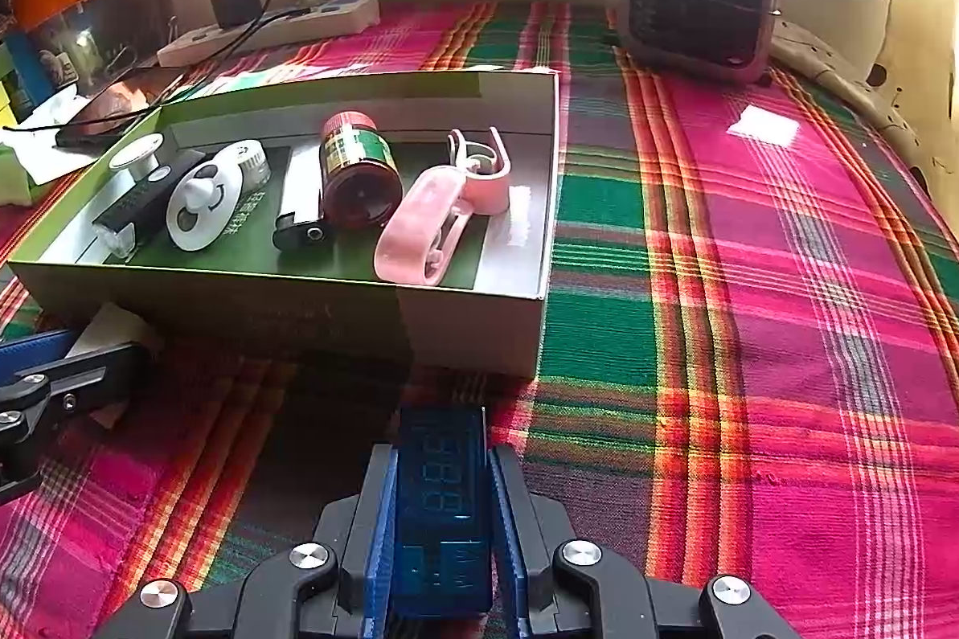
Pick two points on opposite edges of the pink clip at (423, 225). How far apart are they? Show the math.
Physical size ≈ 2.5 cm
Opposite edges: (394, 212), (457, 241)
Apparent size = sqrt((457 - 394)^2 + (241 - 212)^2) = 69 px
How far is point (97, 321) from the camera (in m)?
0.16
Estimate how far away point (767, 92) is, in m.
0.28
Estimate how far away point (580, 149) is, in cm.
22.7
